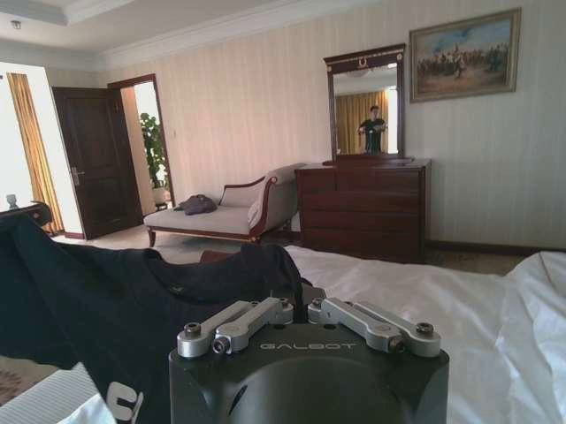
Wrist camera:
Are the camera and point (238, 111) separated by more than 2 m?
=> yes
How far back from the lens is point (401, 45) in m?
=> 2.83 m
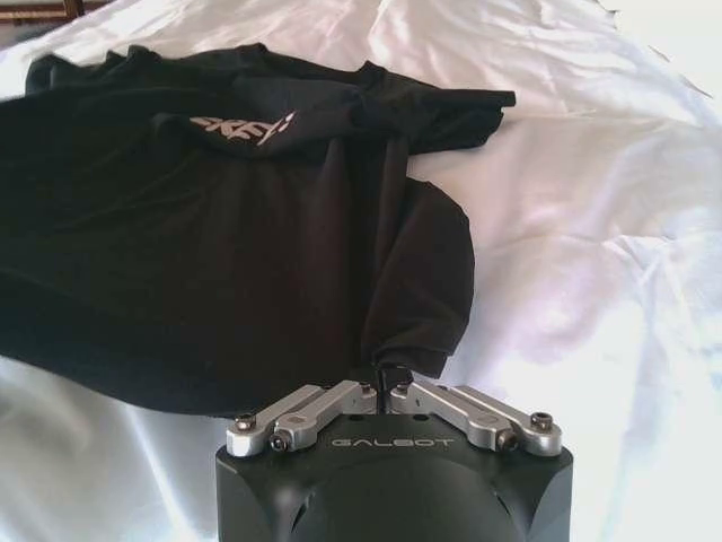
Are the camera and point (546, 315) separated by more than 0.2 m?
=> yes
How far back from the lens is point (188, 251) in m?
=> 0.32 m
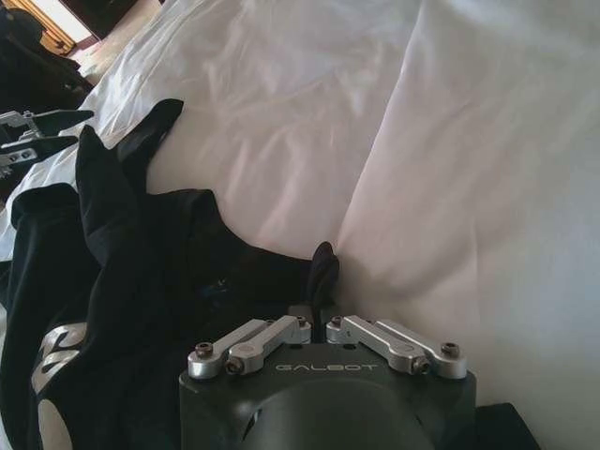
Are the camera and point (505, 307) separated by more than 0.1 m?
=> yes
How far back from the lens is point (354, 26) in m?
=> 0.36 m
